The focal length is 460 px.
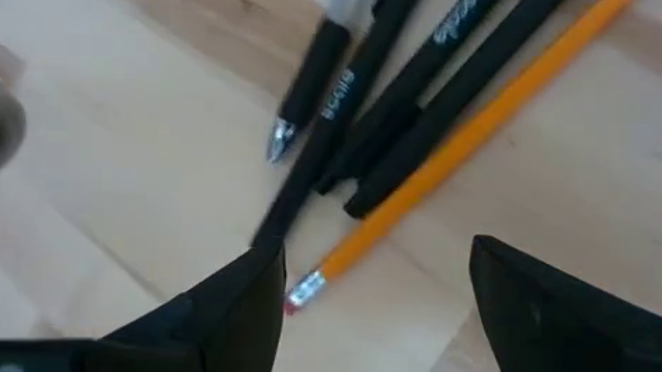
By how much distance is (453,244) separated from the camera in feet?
0.484

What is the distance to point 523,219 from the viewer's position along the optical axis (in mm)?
140

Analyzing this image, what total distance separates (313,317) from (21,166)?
0.162 m

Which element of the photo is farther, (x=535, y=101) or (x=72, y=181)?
(x=72, y=181)

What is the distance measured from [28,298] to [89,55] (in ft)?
0.378

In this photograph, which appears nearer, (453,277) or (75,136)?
(453,277)

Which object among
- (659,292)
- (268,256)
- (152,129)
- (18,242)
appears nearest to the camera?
(268,256)

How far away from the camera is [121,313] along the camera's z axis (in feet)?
0.632

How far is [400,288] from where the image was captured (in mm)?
153

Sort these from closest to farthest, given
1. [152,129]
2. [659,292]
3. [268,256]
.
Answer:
[268,256]
[659,292]
[152,129]

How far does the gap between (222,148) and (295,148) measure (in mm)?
32

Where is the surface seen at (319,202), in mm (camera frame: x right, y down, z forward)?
(-4, 6, 165)

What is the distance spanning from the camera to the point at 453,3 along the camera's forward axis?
5.96 inches

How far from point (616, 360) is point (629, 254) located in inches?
3.40

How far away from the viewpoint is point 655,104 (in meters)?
0.130

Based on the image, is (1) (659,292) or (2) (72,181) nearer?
(1) (659,292)

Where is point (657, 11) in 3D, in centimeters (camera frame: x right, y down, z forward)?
(9.7, -5.2, 13.1)

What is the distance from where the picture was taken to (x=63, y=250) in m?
0.206

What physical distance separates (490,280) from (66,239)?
18.8 centimetres

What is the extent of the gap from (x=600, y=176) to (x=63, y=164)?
21.7cm

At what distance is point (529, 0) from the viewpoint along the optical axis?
5.45 inches

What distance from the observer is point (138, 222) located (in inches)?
7.57

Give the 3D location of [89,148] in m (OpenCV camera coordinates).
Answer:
(-0.108, -0.017, 0.204)
